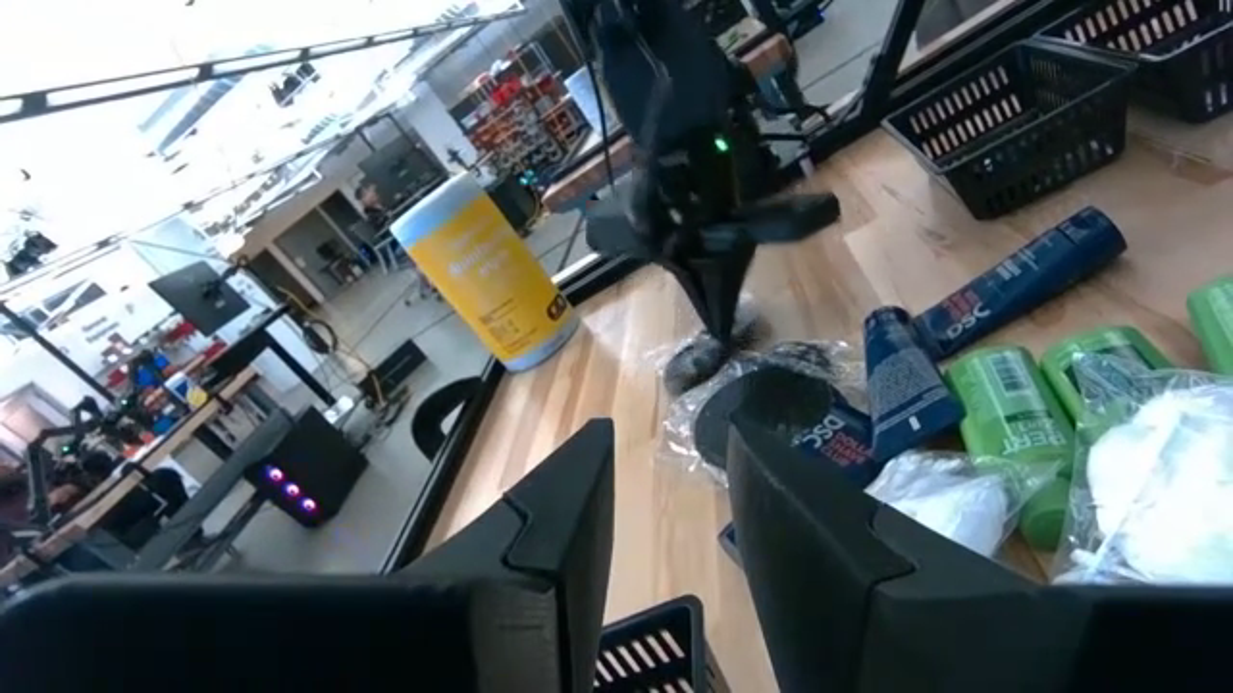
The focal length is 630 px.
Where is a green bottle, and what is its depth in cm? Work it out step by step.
Location: (1016, 430)
Opposite edges: (991, 463), (1067, 418)
Size in pixels = sqrt((1067 - 991)^2 + (463 - 418)^2) = 88 px
True size: about 3.6 cm
Depth = focal length * true size / size in pixels = 630 * 3.6 / 88 = 25.8 cm
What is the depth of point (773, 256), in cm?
57.0
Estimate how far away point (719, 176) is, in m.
0.385
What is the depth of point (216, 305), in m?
3.777
